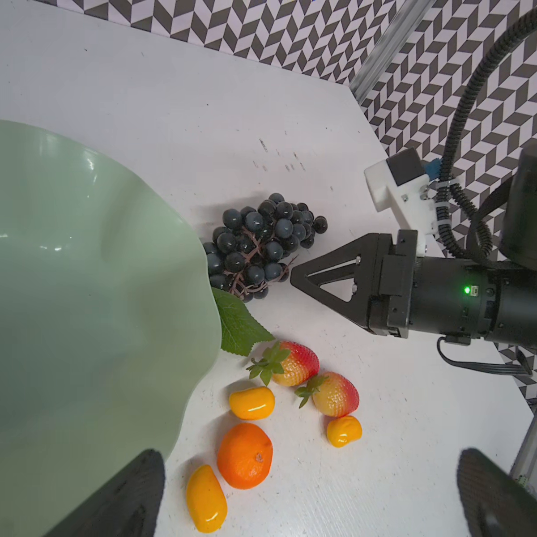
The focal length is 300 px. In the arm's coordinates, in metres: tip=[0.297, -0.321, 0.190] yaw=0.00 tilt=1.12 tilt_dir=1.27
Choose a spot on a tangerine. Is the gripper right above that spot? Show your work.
Tangerine: at (244, 455)
Going straight down, the gripper lands at: (171, 470)
Error right in the picture ≈ 0.042 m
Error up in the picture ≈ 0.008 m
Picture right, in the arm's axes = (cos(yaw), sin(yaw)) = (cos(0.00), sin(0.00)) = (1.000, 0.000)
Picture up, in the arm's axes = (-sin(yaw), cos(yaw)) = (0.000, 1.000)
Move = error right · picture right + error up · picture up = 0.042 · (1.000, 0.000) + 0.008 · (0.000, 1.000) = (0.042, 0.008) m
Target = tip + move = (0.297, -0.321) + (0.042, 0.008) = (0.339, -0.313) m
Distance to move = √(0.042² + 0.008²) = 0.043 m
Lined up (within 0.02 m)? 0.043 ≥ 0.02, so no
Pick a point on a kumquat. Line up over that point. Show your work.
Kumquat: at (206, 497)
Going straight down, the gripper lands at: (171, 470)
Error right in the picture ≈ 0.021 m
Error up in the picture ≈ -0.015 m
Picture right, in the arm's axes = (cos(yaw), sin(yaw)) = (cos(0.00), sin(0.00)) = (1.000, 0.000)
Picture up, in the arm's axes = (-sin(yaw), cos(yaw)) = (0.000, 1.000)
Move = error right · picture right + error up · picture up = 0.021 · (1.000, 0.000) + (-0.015) · (0.000, 1.000) = (0.021, -0.015) m
Target = tip + move = (0.297, -0.321) + (0.021, -0.015) = (0.318, -0.336) m
Distance to move = √(0.021² + (-0.015)²) = 0.026 m
Lined up before the move (within 0.02 m)? 0.026 ≥ 0.02, so no
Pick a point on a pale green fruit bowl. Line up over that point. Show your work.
Pale green fruit bowl: at (3, 302)
Going straight down, the gripper lands at: (171, 470)
Error right in the picture ≈ -0.123 m
Error up in the picture ≈ 0.082 m
Picture right, in the arm's axes = (cos(yaw), sin(yaw)) = (cos(0.00), sin(0.00)) = (1.000, 0.000)
Picture up, in the arm's axes = (-sin(yaw), cos(yaw)) = (0.000, 1.000)
Move = error right · picture right + error up · picture up = -0.123 · (1.000, 0.000) + 0.082 · (0.000, 1.000) = (-0.123, 0.082) m
Target = tip + move = (0.297, -0.321) + (-0.123, 0.082) = (0.174, -0.239) m
Distance to move = √((-0.123)² + 0.082²) = 0.148 m
Lined up before the move (within 0.02 m)? 0.148 ≥ 0.02, so no
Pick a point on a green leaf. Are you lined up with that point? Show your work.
Green leaf: at (240, 326)
Going straight down, the gripper lands at: (171, 470)
Error right in the picture ≈ 0.030 m
Error up in the picture ≈ 0.098 m
Picture right, in the arm's axes = (cos(yaw), sin(yaw)) = (cos(0.00), sin(0.00)) = (1.000, 0.000)
Picture up, in the arm's axes = (-sin(yaw), cos(yaw)) = (0.000, 1.000)
Move = error right · picture right + error up · picture up = 0.030 · (1.000, 0.000) + 0.098 · (0.000, 1.000) = (0.030, 0.098) m
Target = tip + move = (0.297, -0.321) + (0.030, 0.098) = (0.327, -0.223) m
Distance to move = √(0.030² + 0.098²) = 0.102 m
Lined up (within 0.02 m)? 0.102 ≥ 0.02, so no
